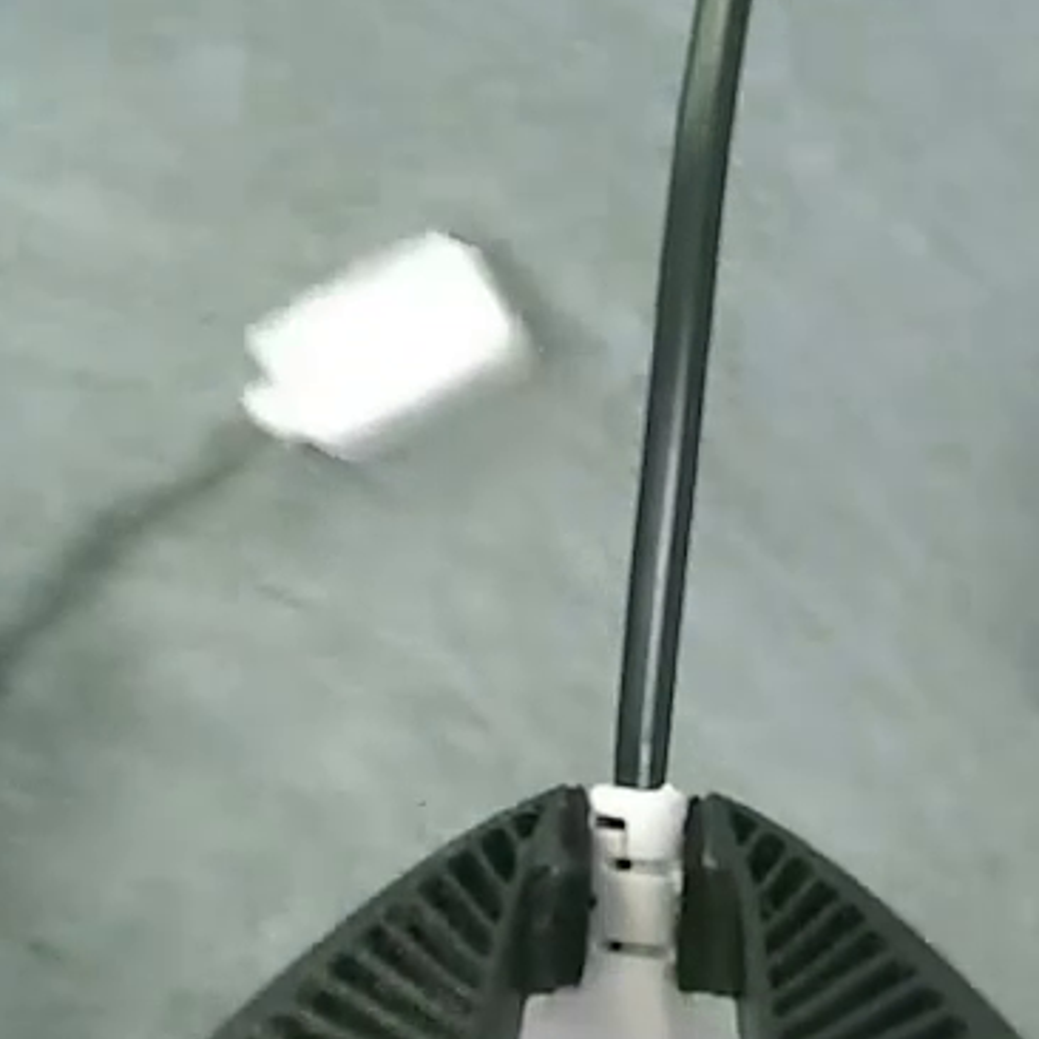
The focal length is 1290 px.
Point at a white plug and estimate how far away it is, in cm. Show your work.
Location: (410, 327)
Edges: (250, 418), (496, 287)
Size in pixels = sqrt((496 - 250)**2 + (418 - 287)**2) = 279 px
True size ~ 6.4 cm
Distance = focal length * true size / size in pixels = 1290 * 6.4 / 279 = 29.6 cm
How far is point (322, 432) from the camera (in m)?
0.292
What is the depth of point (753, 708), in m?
0.298
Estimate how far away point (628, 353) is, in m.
0.302
